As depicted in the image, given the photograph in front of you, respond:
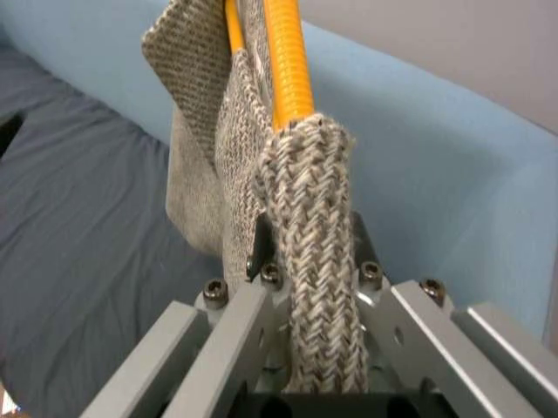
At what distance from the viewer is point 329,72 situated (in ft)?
2.01

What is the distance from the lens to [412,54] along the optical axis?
24.74 inches

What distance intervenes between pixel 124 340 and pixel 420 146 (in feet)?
2.10

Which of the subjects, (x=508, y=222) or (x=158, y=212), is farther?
(x=158, y=212)

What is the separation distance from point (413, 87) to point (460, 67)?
0.394 feet

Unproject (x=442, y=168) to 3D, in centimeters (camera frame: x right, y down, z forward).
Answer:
(32.9, -6.3, 55.8)

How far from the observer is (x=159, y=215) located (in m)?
0.67

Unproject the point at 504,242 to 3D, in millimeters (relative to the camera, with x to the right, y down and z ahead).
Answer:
(390, 41, 479)

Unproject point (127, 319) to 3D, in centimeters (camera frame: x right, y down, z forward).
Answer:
(-29.3, 16.0, 55.5)

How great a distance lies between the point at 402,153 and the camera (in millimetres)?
586

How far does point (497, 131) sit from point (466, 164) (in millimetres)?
70

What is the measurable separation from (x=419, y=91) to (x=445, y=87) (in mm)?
56

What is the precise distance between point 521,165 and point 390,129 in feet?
0.76

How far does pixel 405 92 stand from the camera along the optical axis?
572 millimetres

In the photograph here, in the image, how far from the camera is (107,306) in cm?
56.3

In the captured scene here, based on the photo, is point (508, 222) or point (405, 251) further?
point (405, 251)

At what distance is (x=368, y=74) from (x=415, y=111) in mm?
113

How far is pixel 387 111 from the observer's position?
57.4 centimetres

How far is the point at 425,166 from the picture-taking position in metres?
0.57

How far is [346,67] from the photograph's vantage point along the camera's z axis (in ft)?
1.99
